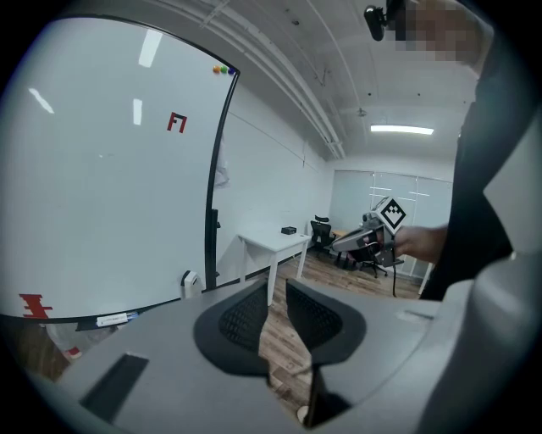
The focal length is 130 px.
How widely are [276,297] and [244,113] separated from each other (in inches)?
96.82

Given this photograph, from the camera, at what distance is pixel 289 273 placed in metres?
2.254

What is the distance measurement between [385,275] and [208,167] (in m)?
3.695

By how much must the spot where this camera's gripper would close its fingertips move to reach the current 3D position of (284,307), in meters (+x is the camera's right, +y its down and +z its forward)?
(0.134, 1.069, 1.274)

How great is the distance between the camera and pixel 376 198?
2.838 m

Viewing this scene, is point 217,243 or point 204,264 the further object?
point 217,243

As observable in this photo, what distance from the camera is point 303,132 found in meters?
2.481

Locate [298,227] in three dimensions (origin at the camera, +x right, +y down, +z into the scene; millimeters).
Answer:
(593, 253, 2886)

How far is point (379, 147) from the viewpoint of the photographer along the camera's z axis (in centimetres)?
267.2

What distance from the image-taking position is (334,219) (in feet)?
11.679

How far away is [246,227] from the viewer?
172.2 cm

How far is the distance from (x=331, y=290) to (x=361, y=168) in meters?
4.120

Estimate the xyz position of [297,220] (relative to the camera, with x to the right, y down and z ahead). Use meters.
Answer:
(0.555, 0.095, 2.797)

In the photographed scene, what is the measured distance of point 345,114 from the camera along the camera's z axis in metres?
2.465

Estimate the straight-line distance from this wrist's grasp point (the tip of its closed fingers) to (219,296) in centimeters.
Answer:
5.6

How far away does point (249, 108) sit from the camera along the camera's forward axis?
1385mm

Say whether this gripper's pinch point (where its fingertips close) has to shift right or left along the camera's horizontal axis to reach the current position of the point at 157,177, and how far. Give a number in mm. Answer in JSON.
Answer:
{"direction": "left", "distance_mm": 317}

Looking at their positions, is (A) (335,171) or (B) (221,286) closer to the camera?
(B) (221,286)

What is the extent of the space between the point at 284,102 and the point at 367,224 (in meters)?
2.612

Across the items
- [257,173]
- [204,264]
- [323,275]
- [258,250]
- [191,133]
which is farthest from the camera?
[323,275]

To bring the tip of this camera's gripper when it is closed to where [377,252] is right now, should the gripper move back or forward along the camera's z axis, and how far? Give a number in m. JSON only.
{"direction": "forward", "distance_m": 0.147}

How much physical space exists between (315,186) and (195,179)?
3309mm

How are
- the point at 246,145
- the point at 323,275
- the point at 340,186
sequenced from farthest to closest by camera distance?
the point at 340,186, the point at 323,275, the point at 246,145

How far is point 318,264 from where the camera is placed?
2.731 metres

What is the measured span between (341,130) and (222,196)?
135.11 inches

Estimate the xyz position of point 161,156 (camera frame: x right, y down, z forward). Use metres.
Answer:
(-0.301, -0.163, 0.262)
